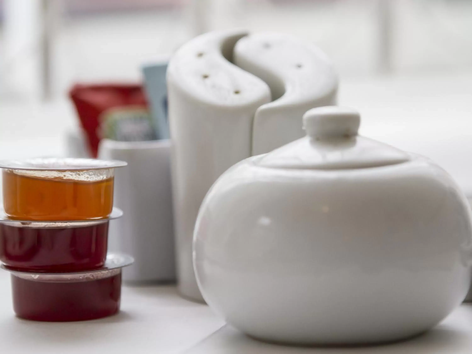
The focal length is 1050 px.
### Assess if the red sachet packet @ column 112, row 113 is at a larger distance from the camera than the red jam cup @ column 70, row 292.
yes

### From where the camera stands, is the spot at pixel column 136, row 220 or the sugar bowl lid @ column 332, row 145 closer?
The closer one is the sugar bowl lid @ column 332, row 145.

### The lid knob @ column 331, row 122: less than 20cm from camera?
no

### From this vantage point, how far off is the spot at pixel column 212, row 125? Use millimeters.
Its depth is about 459mm.

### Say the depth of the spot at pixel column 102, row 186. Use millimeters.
440mm from the camera.

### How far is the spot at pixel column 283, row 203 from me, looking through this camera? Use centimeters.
37.0cm from the camera.

